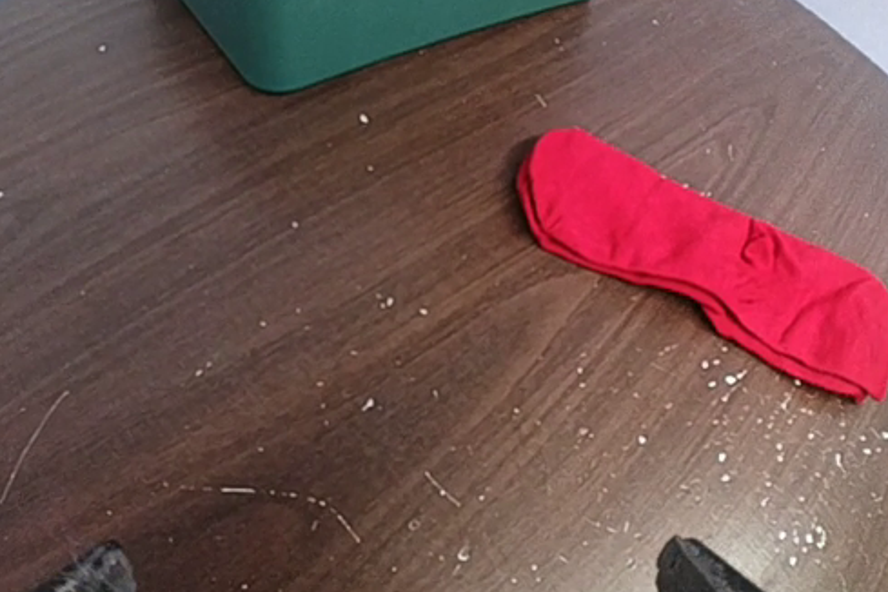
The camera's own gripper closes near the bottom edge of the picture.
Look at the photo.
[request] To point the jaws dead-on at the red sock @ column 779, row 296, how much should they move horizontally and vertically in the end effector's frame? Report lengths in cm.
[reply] The gripper should go 20.0 centimeters to the right and 4.2 centimeters down.
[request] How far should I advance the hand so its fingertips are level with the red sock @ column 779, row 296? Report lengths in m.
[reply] 0.185 meters or so.
